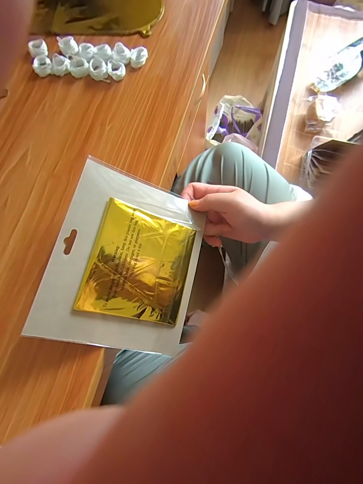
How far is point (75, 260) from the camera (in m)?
0.26
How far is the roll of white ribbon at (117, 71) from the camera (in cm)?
35.4
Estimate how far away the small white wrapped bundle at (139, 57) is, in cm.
36.0
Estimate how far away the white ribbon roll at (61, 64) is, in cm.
35.9
